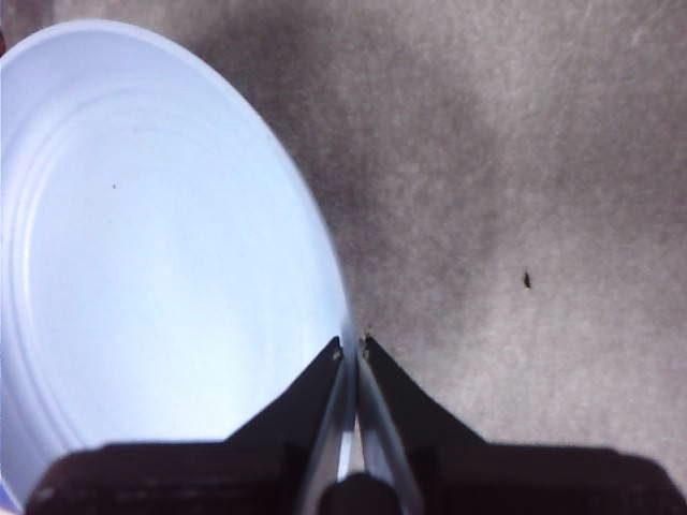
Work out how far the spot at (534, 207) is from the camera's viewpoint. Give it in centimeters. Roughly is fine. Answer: Close to 18 cm.
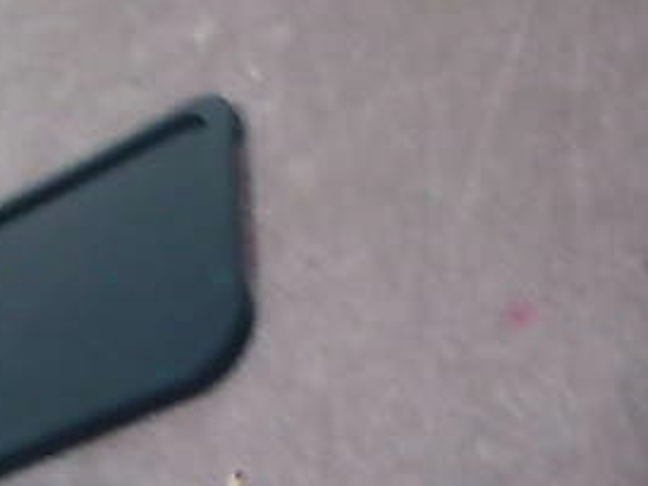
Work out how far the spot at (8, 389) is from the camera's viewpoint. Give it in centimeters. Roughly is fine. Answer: Close to 39 cm.
